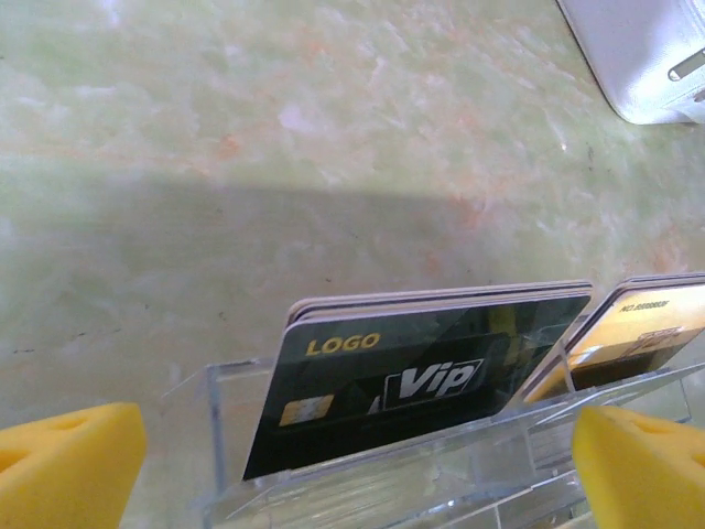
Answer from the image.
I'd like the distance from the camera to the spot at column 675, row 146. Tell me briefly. About 45.0 cm.
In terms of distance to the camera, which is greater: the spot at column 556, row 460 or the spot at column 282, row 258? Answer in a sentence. The spot at column 556, row 460 is further away.
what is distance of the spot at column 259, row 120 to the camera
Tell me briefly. About 22.0 cm from the camera.
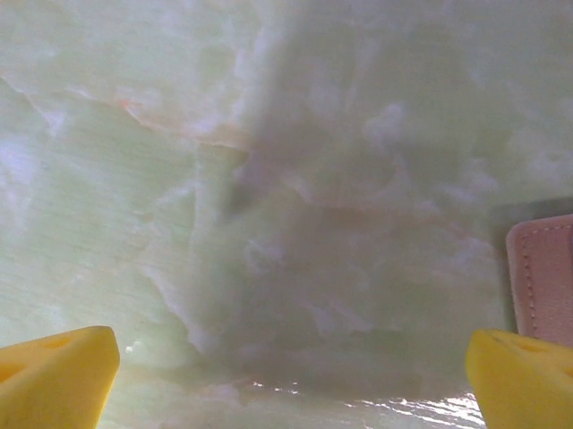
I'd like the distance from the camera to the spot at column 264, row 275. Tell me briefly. About 10.8 cm.
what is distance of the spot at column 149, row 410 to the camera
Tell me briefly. About 11.2 cm from the camera.
